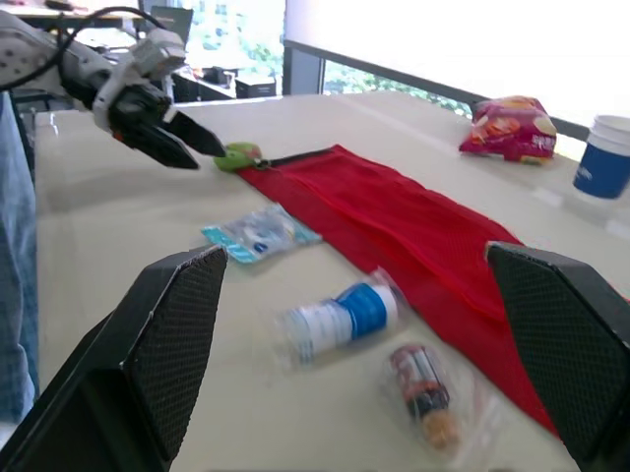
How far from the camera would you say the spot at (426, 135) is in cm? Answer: 68.6
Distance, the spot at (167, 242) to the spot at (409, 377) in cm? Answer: 25.1
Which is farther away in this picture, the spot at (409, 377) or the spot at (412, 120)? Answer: spot at (412, 120)
